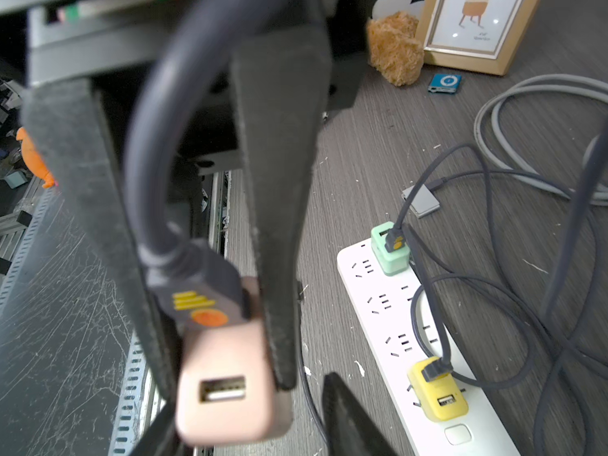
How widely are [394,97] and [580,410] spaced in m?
0.42

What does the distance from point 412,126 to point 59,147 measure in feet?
1.56

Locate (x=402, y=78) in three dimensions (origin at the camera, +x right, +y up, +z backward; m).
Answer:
(0.156, 0.229, -0.479)

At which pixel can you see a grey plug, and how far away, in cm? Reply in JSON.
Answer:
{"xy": [200, 296], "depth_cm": 6.3}

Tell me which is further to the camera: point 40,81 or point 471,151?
point 471,151

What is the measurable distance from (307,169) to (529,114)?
1.582 feet

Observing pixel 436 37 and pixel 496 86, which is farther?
pixel 436 37

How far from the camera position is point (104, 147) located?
0.06 metres

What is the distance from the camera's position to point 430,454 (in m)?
0.25

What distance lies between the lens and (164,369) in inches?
2.66

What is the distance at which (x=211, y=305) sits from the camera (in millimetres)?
66

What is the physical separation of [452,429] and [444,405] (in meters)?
0.05

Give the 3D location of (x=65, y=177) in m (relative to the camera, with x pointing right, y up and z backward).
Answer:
(-0.055, 0.011, -0.056)

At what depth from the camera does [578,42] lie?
17.90 inches

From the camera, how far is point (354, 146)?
46.5 cm

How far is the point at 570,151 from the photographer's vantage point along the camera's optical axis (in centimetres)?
38.0

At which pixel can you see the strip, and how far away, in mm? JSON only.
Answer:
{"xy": [363, 294], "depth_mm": 325}

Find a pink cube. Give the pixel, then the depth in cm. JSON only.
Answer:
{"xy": [232, 400], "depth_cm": 6.7}

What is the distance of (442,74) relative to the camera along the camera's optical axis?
0.49 metres

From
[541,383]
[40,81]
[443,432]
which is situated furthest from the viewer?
[541,383]
